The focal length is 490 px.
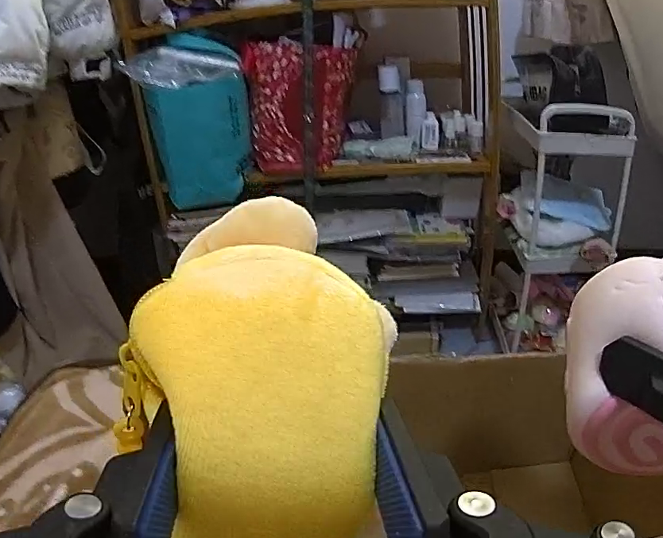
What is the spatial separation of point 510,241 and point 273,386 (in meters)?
0.899

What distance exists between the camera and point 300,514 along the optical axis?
9.5cm

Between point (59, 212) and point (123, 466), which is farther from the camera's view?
point (59, 212)

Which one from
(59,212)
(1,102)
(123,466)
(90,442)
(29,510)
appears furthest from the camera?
(59,212)

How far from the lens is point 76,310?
0.947 m

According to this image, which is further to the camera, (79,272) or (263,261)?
(79,272)

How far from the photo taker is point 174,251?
3.272 feet

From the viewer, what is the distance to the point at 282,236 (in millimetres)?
136

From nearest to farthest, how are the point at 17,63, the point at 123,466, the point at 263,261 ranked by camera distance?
the point at 123,466 < the point at 263,261 < the point at 17,63

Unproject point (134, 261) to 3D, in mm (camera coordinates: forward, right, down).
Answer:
(1055, -445, -19)

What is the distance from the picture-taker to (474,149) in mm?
954

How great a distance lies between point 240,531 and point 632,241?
150.2 centimetres

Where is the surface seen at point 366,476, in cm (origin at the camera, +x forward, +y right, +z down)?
(10.2, 0.9, 4.6)

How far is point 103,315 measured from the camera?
96.3 cm

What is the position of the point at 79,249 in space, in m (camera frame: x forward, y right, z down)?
(0.891, -0.500, -0.042)

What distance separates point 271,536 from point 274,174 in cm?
87.0

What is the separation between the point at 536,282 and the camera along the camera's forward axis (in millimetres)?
1128

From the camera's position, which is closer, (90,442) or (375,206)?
(90,442)

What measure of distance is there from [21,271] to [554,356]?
3.125 feet

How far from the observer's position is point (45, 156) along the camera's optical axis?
81.9 cm

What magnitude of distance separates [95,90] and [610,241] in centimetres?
110.5

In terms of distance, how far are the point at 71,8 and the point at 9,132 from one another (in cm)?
26.4

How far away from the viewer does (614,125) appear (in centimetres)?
72.8
